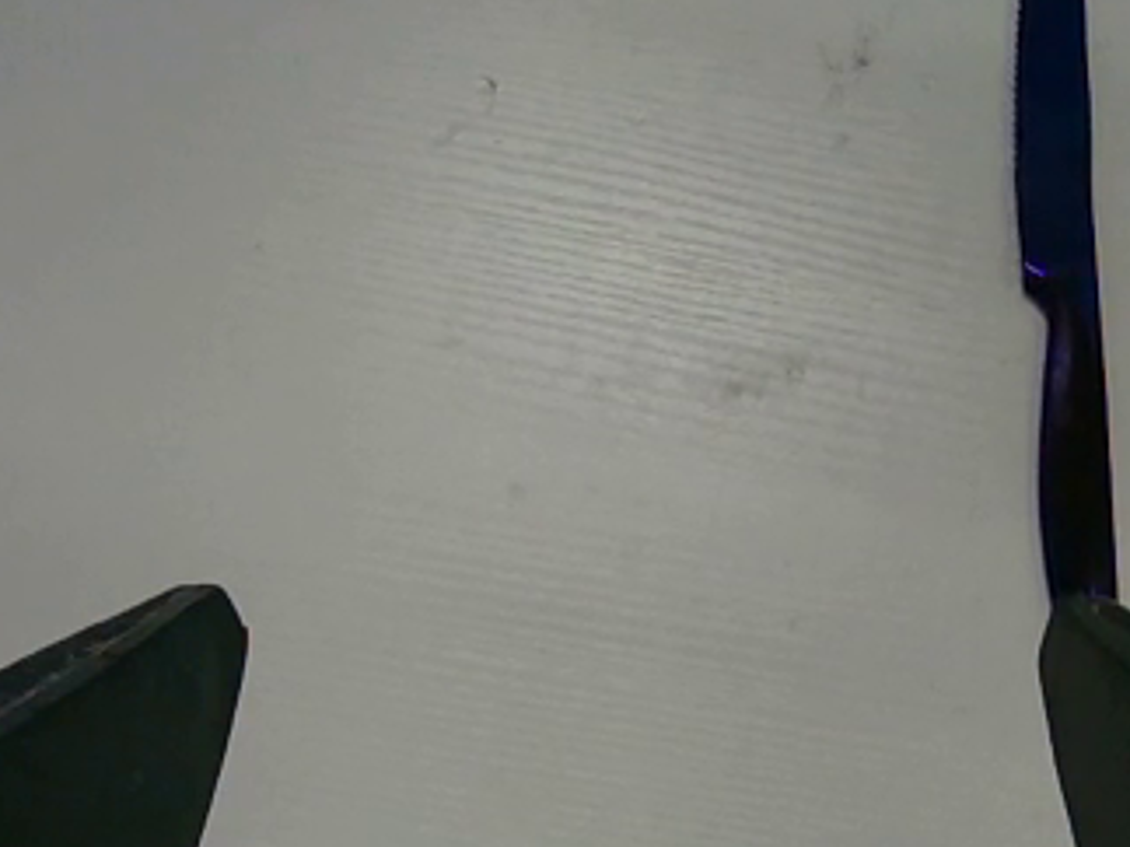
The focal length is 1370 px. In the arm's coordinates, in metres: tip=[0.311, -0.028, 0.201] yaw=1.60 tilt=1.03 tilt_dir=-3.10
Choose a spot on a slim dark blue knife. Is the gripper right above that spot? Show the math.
Slim dark blue knife: at (1047, 33)
Spot straight below the gripper: (682, 652)
Offset right in the image ≈ 0.092 m
Offset up in the image ≈ 0.154 m
Image right, in the arm's axes = (cos(yaw), sin(yaw)) = (cos(1.60), sin(1.60)) = (-0.029, 1.000)
Image up, in the arm's axes = (-sin(yaw), cos(yaw)) = (-1.000, -0.029)
Move = offset right · image right + offset up · image up = 0.092 · (-0.029, 1.000) + 0.154 · (-1.000, -0.029) = (-0.157, 0.088) m
Goal = tip + move = (0.311, -0.028) + (-0.157, 0.088) = (0.154, 0.060) m
Length of the move = √((-0.157)² + 0.088²) = 0.180 m
Lined up (within 0.02 m)? 0.180 ≥ 0.02, so no
